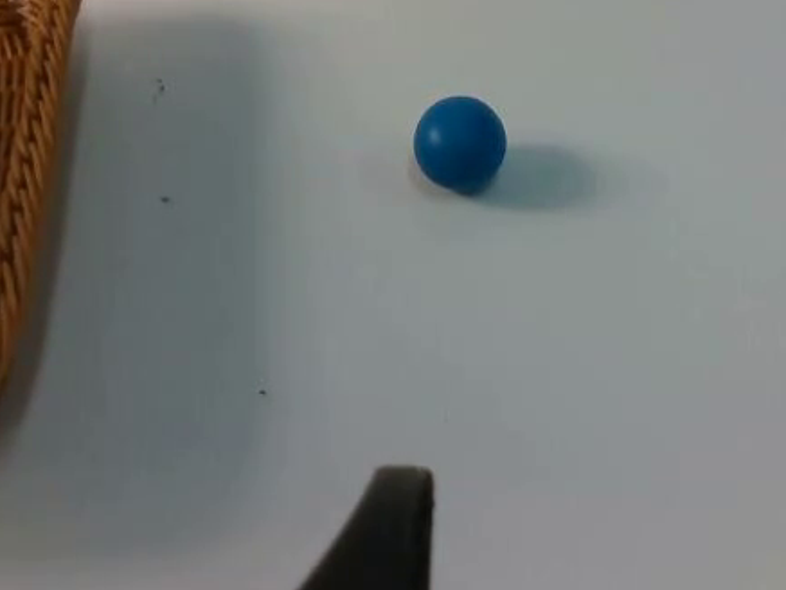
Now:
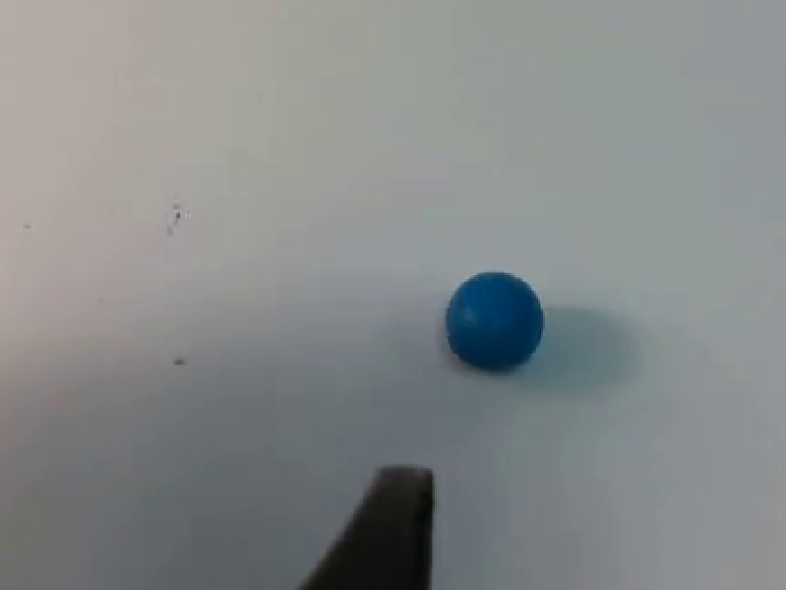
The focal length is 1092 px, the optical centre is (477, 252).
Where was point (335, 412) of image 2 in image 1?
[316, 231]
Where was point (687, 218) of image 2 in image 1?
[640, 73]
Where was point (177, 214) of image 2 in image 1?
[160, 87]
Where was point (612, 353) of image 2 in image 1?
[577, 176]
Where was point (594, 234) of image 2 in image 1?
[554, 88]
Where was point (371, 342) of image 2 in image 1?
[348, 176]
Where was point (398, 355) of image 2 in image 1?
[374, 185]
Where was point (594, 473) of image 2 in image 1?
[566, 268]
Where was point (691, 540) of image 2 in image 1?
[663, 315]
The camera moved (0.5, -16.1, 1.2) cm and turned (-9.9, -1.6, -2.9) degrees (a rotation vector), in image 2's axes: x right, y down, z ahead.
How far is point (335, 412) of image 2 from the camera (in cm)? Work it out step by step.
Same point in image 1: (316, 231)
Lens distortion: small
Corrected for the turn = (316, 231) rotated by (9.9, 1.6, 2.9) degrees = (350, 33)
Disparity in y = 33 − 412 = -379 px
Pixels from centre = 33 − 252 = -219 px
Depth = (focal length × move down − pixels from centre × move ahead) ÷ disparity = (1092 × (-16.1) − (-219) × 1.2) ÷ (-379) = (-17581.2 − (-262.8)) ÷ (-379) = -17318.4 ÷ (-379) = 45.7 cm
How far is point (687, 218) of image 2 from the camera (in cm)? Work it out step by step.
Same point in image 1: (640, 73)
Lens distortion: small
Corrected for the turn = (640, 73) rotated by (9.9, 1.6, 2.9) degrees = (694, -120)
Disparity in y = -120 − 218 = -338 px
Pixels from centre = -120 − 252 = -372 px
Depth = (focal length × move down − pixels from centre × move ahead) ÷ disparity = (1092 × (-16.1) − (-372) × 1.2) ÷ (-338) = (-17581.2 − (-446.4)) ÷ (-338) = -17134.8 ÷ (-338) = 50.7 cm
